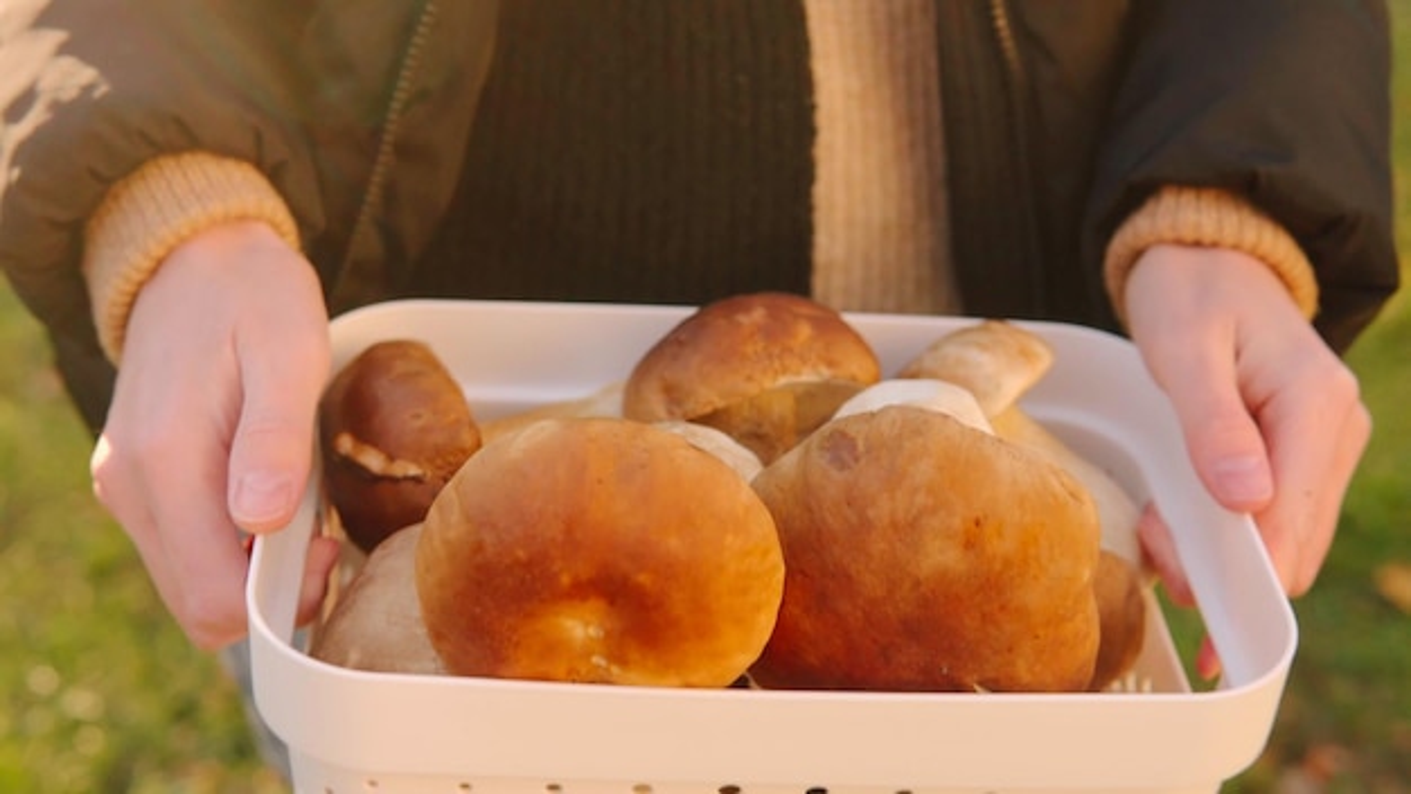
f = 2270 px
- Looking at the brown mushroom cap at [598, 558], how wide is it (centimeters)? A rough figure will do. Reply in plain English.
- The true width of the brown mushroom cap at [598, 558] is 10cm.
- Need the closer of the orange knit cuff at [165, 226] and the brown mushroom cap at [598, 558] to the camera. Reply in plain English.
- In this photo, of the orange knit cuff at [165, 226] and the brown mushroom cap at [598, 558], the one closer to the camera is the brown mushroom cap.
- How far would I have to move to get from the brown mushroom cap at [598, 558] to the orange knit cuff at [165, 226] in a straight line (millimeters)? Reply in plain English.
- The direct distance between the brown mushroom cap at [598, 558] and the orange knit cuff at [165, 226] works out to 254mm.
